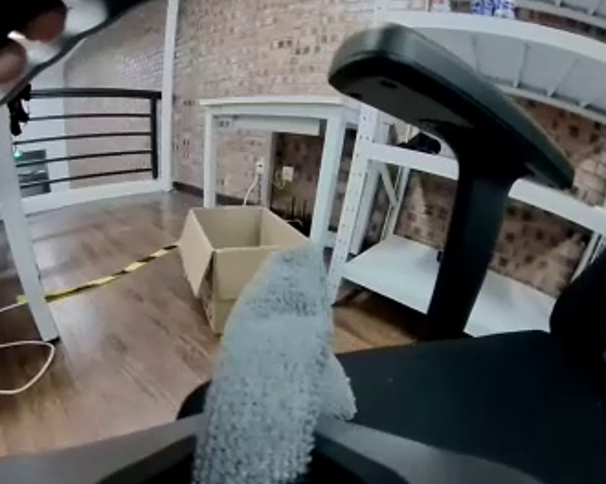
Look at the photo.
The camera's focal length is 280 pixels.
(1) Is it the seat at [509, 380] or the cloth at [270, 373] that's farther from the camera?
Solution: The seat
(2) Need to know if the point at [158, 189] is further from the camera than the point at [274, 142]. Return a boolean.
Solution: True
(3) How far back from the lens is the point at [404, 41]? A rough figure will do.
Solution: 0.1 m
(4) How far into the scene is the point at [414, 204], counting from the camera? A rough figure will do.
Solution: 1.5 m
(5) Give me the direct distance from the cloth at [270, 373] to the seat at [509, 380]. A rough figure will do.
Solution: 0.2 m
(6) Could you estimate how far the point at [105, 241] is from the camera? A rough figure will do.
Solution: 1.3 m
